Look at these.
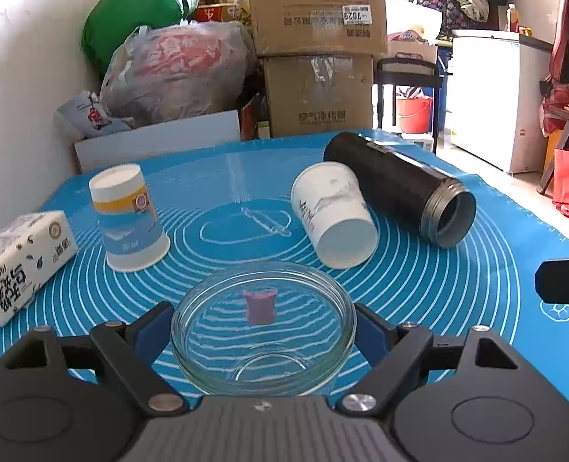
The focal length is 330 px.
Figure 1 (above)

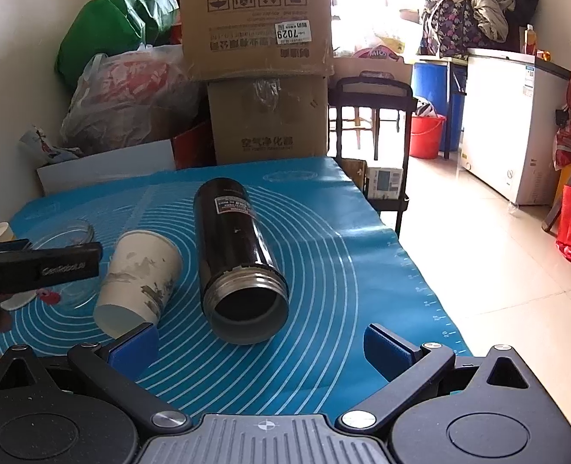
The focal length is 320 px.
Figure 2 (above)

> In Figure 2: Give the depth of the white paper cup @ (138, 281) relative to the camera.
Around 22.4 cm.
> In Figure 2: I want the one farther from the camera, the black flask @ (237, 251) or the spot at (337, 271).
the spot at (337, 271)
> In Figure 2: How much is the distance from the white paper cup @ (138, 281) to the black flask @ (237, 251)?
8.0 cm or so.
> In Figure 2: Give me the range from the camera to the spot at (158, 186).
That's 52.9 cm.
